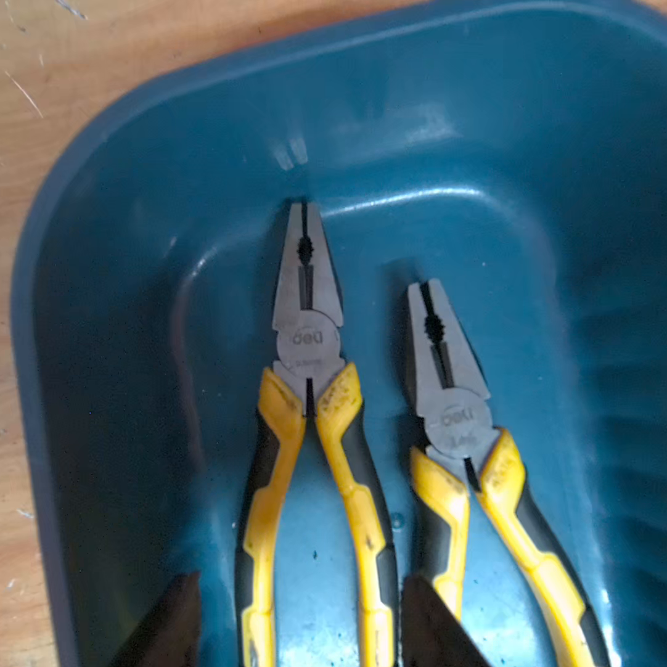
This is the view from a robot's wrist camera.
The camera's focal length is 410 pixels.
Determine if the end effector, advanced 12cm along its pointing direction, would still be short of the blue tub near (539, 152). no
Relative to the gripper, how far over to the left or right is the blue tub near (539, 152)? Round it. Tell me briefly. 7cm right or so.
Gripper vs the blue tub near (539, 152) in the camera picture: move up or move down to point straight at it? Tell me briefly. Up, as the camera sees it.
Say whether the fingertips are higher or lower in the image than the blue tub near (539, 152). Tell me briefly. The fingertips are lower in the image.
